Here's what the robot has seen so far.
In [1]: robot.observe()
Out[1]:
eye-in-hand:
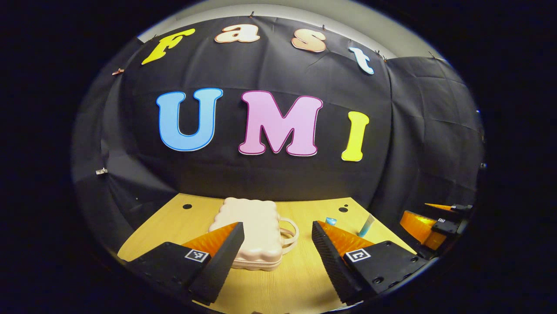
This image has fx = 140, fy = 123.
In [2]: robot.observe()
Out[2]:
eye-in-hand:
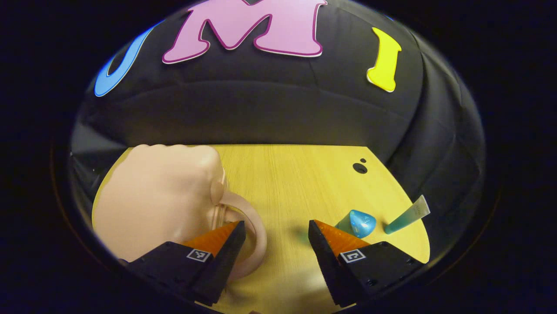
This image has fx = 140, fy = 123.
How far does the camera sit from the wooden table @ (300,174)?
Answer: approximately 37.1 centimetres
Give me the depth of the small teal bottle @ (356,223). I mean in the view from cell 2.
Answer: approximately 11.8 centimetres
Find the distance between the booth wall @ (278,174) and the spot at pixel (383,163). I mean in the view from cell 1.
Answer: approximately 69.0 centimetres
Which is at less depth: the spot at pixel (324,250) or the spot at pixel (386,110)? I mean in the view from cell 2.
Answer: the spot at pixel (324,250)
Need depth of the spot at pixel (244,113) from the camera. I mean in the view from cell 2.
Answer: approximately 33.4 centimetres
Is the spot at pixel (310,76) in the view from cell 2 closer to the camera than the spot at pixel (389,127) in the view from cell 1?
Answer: yes
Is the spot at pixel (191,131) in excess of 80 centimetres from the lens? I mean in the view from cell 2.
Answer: no
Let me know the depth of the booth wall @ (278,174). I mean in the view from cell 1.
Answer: approximately 66.7 centimetres
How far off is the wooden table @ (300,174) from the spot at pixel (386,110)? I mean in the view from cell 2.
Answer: approximately 40.2 centimetres
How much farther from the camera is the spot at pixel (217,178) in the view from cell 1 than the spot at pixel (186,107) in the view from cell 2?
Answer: 36.4 centimetres
